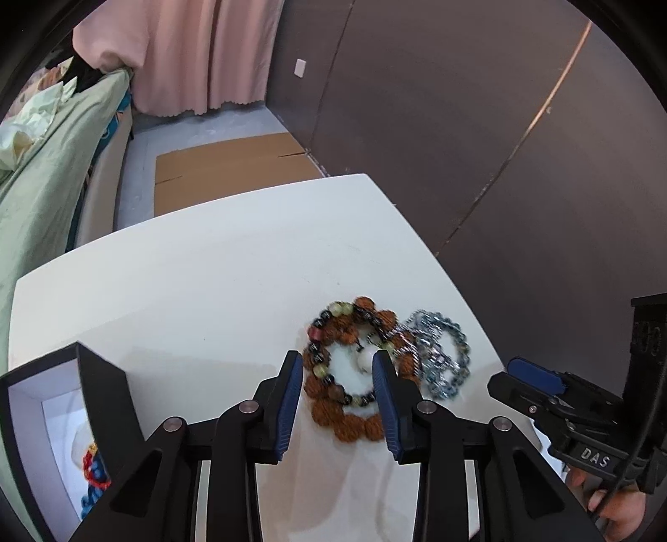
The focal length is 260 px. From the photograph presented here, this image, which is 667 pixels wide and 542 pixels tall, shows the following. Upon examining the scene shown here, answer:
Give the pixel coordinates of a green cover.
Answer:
(44, 175)

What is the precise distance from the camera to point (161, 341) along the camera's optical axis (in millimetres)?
143

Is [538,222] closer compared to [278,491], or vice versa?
[278,491]

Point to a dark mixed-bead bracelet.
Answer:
[317,352]

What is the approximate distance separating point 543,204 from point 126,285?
62.3cm

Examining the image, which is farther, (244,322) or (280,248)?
(280,248)

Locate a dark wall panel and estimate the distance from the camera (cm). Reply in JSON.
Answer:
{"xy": [481, 125], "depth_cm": 42.7}

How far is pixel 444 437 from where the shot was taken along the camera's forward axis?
0.058 metres

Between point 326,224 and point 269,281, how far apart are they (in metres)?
0.079

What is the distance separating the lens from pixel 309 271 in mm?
202

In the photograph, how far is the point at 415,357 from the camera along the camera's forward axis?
0.537 ft

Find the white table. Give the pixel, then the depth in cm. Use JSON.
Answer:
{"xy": [208, 260], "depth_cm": 18.8}

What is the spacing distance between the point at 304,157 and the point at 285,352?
108.6 centimetres

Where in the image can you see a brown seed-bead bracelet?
[351,424]

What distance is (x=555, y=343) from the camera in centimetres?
38.6

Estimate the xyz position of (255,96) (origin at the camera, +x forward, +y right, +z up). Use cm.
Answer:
(125.5, -46.6, 106.4)

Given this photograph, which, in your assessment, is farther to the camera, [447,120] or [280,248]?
[447,120]

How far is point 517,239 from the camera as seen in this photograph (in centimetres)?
44.0

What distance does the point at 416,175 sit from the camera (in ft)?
2.096

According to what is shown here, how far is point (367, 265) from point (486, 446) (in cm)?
17.4

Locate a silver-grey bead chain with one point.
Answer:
(443, 356)

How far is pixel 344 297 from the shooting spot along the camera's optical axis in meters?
0.197

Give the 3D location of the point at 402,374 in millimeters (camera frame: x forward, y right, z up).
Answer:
(160, 47, -69)
